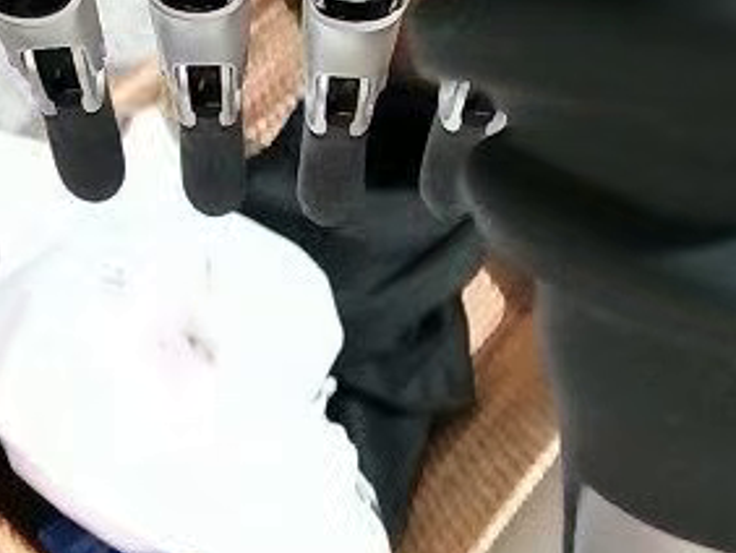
What's the depth to pixel (494, 436)? In m, please. Just the number.
0.499
quick q: pixel (230, 134) farther from cam than pixel (291, 249)?
no
How much deeper does pixel (408, 449) sit in the image than pixel (230, 110)? In m, please. Just the number.
0.311
Pixel (113, 400) is how far from the camera? In m, please. Just the number.
0.310
What's the as-the-crow-flies distance from pixel (499, 517) to pixel (494, 436)? In m, please. Just the number.
0.064
